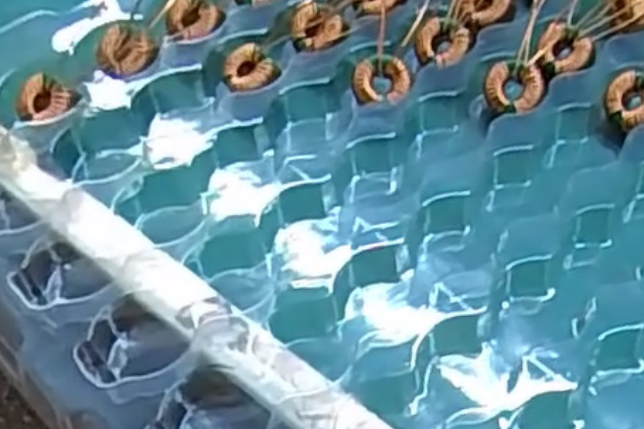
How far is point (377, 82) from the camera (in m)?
0.336
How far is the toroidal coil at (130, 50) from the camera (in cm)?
34.6
